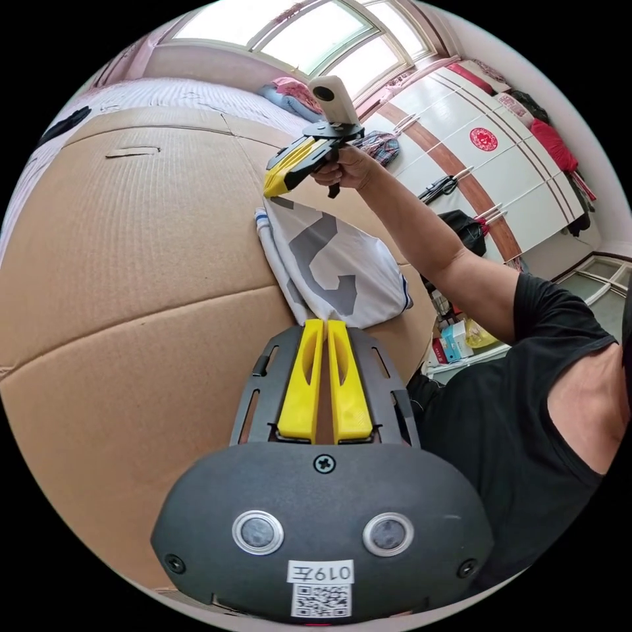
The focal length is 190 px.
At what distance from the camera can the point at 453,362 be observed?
2044 mm

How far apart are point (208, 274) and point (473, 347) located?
2.683 m

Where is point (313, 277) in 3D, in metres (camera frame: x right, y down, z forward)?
(-0.010, -0.078, 0.317)

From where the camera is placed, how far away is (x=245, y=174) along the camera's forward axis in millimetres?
313

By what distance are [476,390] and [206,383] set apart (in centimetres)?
42.4

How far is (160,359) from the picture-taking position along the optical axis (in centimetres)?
14.1

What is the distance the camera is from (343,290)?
0.360m

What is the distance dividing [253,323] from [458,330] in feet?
8.393

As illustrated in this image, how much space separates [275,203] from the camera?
0.309 m

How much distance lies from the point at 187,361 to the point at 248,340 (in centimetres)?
7.6

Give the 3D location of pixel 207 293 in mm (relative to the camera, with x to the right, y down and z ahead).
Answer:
(-134, -35, 197)

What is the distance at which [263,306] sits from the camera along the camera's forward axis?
0.795 feet

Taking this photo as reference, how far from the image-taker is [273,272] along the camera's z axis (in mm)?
274

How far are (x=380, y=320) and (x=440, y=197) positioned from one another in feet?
8.184

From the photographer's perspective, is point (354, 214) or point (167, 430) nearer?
point (167, 430)

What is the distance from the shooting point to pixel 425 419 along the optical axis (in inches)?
12.44

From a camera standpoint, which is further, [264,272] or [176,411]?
[264,272]

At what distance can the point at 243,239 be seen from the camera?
258mm

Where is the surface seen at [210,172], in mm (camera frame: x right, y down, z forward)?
(-212, -290, 252)

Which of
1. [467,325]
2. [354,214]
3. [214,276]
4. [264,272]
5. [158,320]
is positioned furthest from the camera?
[467,325]

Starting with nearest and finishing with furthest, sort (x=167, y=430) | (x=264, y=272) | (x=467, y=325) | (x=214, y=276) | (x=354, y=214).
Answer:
1. (x=167, y=430)
2. (x=214, y=276)
3. (x=264, y=272)
4. (x=354, y=214)
5. (x=467, y=325)

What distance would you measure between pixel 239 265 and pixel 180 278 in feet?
0.277

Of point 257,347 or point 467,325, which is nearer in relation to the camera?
point 257,347
